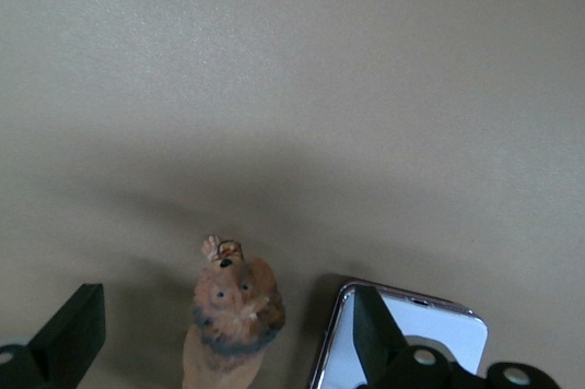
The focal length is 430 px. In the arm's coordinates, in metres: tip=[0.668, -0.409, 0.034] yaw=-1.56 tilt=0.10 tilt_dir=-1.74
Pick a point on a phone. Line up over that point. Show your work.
Phone: pixel (429, 332)
Where the gripper would land: (230, 294)
Offset right in the image ≈ 0.097 m
Offset up in the image ≈ -0.041 m
Image right, in the arm's axes = (cos(yaw), sin(yaw)) = (cos(-1.56), sin(-1.56)) = (0.011, -1.000)
Image up, in the arm's axes = (-sin(yaw), cos(yaw)) = (1.000, 0.011)
Move = offset right * image right + offset up * image up = 0.097 * (0.011, -1.000) + (-0.041) * (1.000, 0.011) = (-0.040, -0.097) m
New position = tip + move = (0.668, -0.409) + (-0.040, -0.097) = (0.628, -0.506) m
Distance to move = sqrt((-0.040)^2 + (-0.097)^2) = 0.105 m
Lined up before moving (within 0.02 m)? 0.105 >= 0.02, so no
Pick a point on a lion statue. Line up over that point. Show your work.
Lion statue: pixel (232, 319)
Where the gripper would land: (230, 294)
Offset right in the image ≈ 0.000 m
Offset up in the image ≈ 0.008 m (measured parallel to the ground, though from here the point appears below the landing spot)
Image right, in the arm's axes = (cos(yaw), sin(yaw)) = (cos(-1.56), sin(-1.56)) = (0.011, -1.000)
Image up, in the arm's axes = (-sin(yaw), cos(yaw)) = (1.000, 0.011)
Move = offset right * image right + offset up * image up = 0.000 * (0.011, -1.000) + 0.008 * (1.000, 0.011) = (0.008, 0.000) m
New position = tip + move = (0.668, -0.409) + (0.008, 0.000) = (0.676, -0.409) m
Distance to move = sqrt(0.008^2 + 0.000^2) = 0.008 m
Lined up before moving (within 0.02 m)? 0.008 < 0.02, so yes
